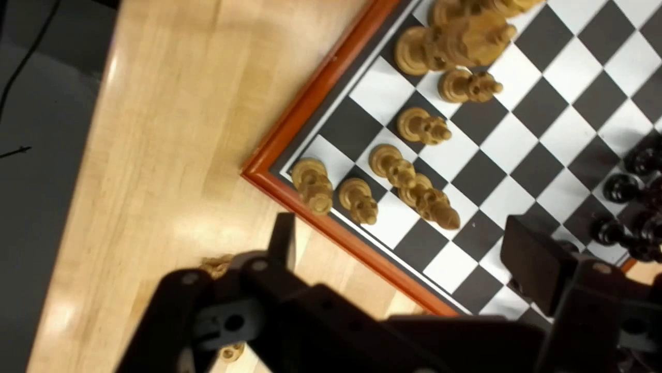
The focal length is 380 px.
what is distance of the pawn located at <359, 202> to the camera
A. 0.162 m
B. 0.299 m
B. 0.299 m
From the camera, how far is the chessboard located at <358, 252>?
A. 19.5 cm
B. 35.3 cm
B. 35.3 cm
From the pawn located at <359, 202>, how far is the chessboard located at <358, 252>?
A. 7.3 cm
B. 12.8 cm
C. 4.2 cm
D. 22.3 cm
A. 7.3 cm
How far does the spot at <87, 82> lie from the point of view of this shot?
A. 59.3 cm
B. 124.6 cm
B. 124.6 cm
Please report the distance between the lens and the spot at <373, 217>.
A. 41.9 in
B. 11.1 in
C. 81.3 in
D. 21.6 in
B. 11.1 in
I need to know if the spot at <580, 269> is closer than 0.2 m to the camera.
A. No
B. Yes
B. Yes
